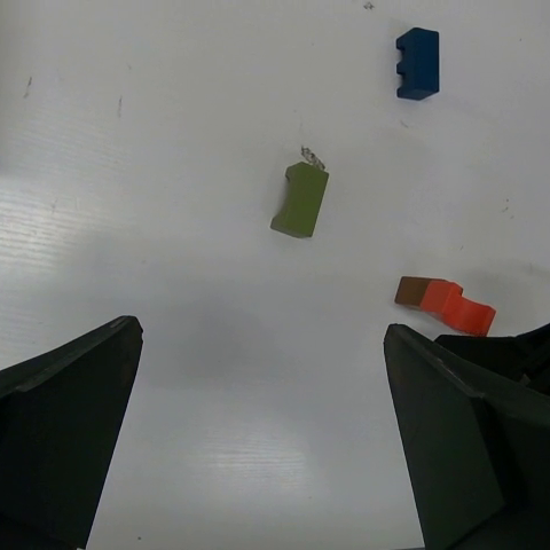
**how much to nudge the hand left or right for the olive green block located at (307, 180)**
It's 2.9 centimetres to the right.

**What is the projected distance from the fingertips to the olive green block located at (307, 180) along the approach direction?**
Around 23.3 centimetres forward.

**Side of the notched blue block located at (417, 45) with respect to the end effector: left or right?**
Going by the photo, right.

